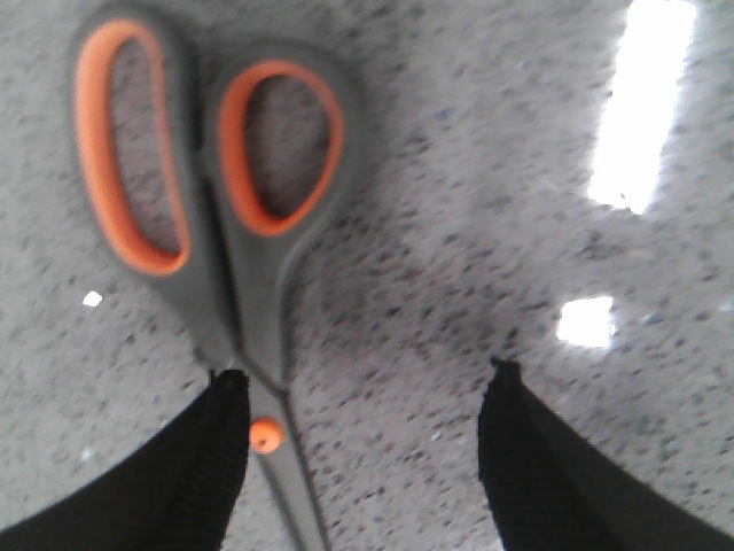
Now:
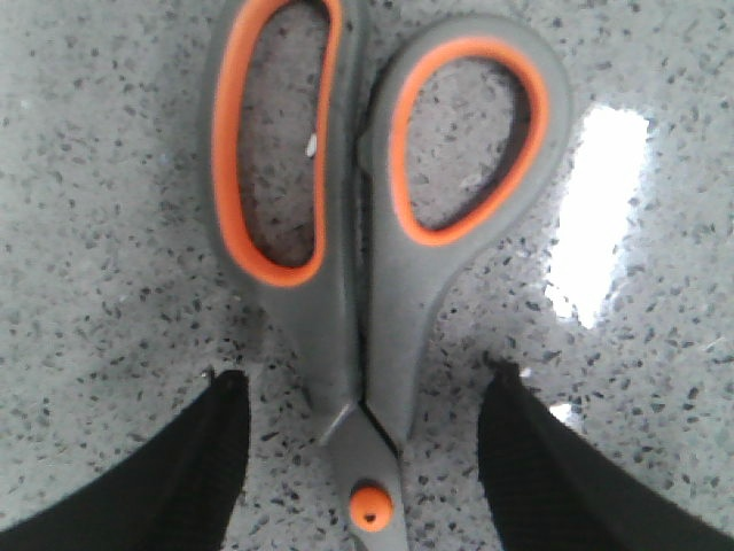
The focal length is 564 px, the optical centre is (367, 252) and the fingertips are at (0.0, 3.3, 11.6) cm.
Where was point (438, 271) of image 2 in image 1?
[282, 255]
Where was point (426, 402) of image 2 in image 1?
[300, 354]
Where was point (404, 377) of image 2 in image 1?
[271, 337]
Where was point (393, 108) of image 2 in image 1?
[218, 125]
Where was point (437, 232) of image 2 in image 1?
[278, 221]
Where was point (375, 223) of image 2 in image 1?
[224, 219]
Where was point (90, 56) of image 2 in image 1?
out of view
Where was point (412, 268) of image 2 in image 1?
[260, 253]
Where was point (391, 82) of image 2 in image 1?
[211, 104]
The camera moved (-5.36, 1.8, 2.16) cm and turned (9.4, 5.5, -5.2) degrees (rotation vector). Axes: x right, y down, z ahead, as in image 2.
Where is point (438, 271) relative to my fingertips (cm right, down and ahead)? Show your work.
Match in image 1: (282, 255)
Lens distortion: small
Without the rotation = (282, 255) rotated by (-9.4, -5.5, 5.2) degrees = (220, 339)
Shift in x = 220 - 438 = -218 px
Pixels from centre = 220 - 367 = -147 px
Depth = (focal length · move right - pixels from centre · move ahead) / shift = (564 · (-5.36) - (-147) · 2.16) / (-218) = (-3023.04 - (-317.52)) / (-218) = -2705.52 / (-218) = 12.4 cm
Right of the camera = (x - centre x) · depth / focal length = (438 - 367) · 12.4 / 564 = 1.6 cm
Down from the camera = (y - centre y) · depth / focal length = (271 - 252) · 12.4 / 564 = 0.4 cm
Offset = (right, down, depth) - fingertips = (1.6, 0.4, 12.4) - (0.0, 3.3, 11.6) = (1.6, -2.9, 0.8) cm
Between the fingers? no
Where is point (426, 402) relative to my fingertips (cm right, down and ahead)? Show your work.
Match in image 1: (300, 354)
Lens distortion: small
Without the rotation = (300, 354) rotated by (-9.4, -5.5, 5.2) degrees = (226, 446)
Shift in x = 226 - 426 = -200 px
Pixels from centre = 226 - 367 = -141 px
Depth = (focal length · move right - pixels from centre · move ahead) / shift = (564 · (-5.36) - (-141) · 2.16) / (-200) = (-3023.04 - (-304.56)) / (-200) = -2718.48 / (-200) = 13.6 cm
Right of the camera = (x - centre x) · depth / focal length = (426 - 367) · 13.6 / 564 = 1.4 cm
Down from the camera = (y - centre y) · depth / focal length = (402 - 252) · 13.6 / 564 = 3.6 cm
Offset = (right, down, depth) - fingertips = (1.4, 3.6, 13.6) - (0.0, 3.3, 11.6) = (1.4, 0.3, 2.0) cm
Between the fingers? no
